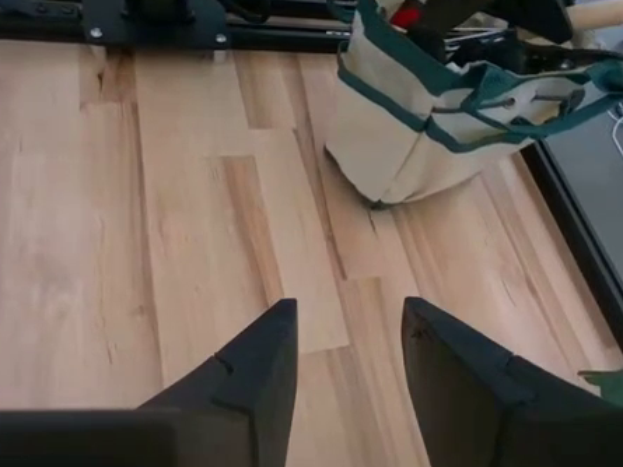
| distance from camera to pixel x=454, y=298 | 0.384 meters. |
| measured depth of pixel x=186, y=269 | 0.334 meters. |
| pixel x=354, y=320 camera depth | 0.350 meters. |
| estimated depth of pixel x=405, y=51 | 0.273 meters. |
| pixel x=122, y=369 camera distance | 0.291 meters. |
